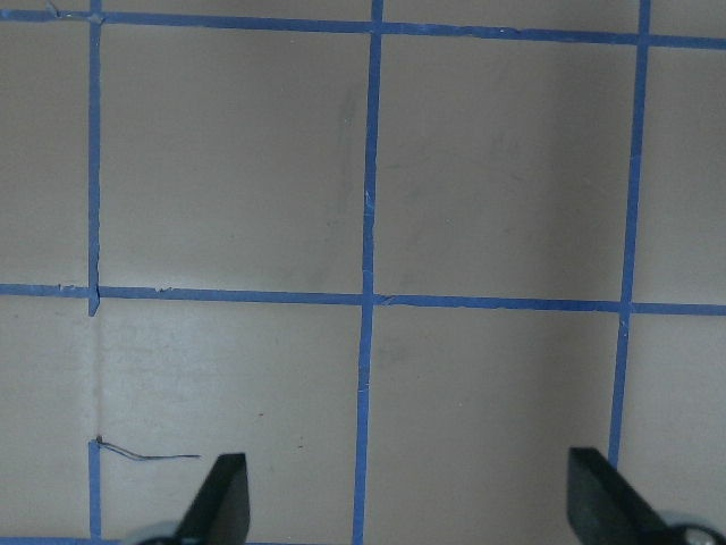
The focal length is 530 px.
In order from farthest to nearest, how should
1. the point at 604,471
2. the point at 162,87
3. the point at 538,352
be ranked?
the point at 538,352
the point at 162,87
the point at 604,471

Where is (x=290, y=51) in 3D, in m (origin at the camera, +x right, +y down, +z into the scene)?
(-0.065, -0.191, 0.457)

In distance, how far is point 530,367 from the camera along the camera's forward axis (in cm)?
48.9

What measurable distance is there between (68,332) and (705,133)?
0.60 metres

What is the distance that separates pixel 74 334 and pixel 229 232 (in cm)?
16.9

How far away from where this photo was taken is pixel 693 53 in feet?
1.53

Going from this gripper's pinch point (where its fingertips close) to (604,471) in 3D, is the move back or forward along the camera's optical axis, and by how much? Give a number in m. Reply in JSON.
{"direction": "back", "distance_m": 0.032}

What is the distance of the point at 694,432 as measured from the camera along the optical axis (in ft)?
1.64

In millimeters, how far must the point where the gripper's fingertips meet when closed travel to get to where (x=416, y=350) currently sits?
327

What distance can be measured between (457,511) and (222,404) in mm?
243

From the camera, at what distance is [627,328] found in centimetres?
48.7

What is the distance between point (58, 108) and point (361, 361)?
34.7cm

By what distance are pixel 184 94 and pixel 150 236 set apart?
0.419 ft

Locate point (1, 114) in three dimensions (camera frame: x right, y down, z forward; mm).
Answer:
(-317, -138, 456)

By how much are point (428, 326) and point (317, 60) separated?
255mm

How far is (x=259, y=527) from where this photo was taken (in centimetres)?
49.7

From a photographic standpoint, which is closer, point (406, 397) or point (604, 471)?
point (604, 471)

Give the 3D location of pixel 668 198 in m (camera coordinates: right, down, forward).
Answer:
(0.275, -0.067, 0.477)

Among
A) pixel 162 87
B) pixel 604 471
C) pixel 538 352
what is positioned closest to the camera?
pixel 604 471

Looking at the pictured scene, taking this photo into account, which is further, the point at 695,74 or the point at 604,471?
the point at 695,74

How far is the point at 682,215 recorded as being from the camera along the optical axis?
0.48 meters

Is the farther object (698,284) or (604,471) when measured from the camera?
(698,284)

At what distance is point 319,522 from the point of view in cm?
49.8

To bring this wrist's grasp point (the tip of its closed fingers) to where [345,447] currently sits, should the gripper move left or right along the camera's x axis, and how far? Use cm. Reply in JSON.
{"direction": "left", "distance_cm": 3.0}

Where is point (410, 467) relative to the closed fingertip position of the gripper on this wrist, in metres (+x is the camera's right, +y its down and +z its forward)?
(0.030, 0.125, 0.334)

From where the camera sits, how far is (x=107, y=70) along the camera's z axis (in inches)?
17.92

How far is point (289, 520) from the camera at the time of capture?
49.7cm
